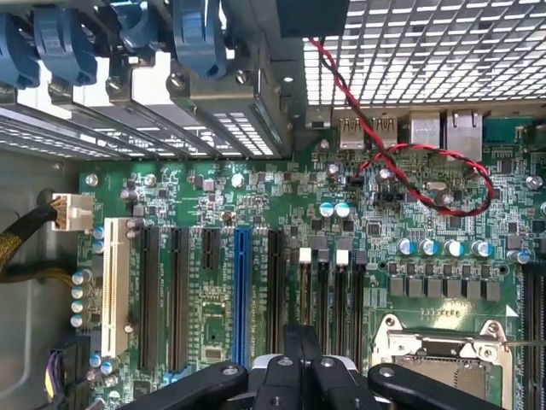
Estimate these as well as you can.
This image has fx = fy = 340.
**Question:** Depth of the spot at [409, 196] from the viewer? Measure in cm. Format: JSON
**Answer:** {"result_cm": 19.8}

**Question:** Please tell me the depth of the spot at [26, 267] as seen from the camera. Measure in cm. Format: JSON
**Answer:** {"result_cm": 18.8}

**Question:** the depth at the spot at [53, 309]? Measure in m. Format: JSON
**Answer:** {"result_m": 0.213}

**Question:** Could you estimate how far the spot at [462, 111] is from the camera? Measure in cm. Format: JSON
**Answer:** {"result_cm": 16.6}

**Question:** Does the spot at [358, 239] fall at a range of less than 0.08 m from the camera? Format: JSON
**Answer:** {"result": false}

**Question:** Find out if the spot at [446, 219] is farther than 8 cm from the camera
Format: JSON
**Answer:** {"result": true}

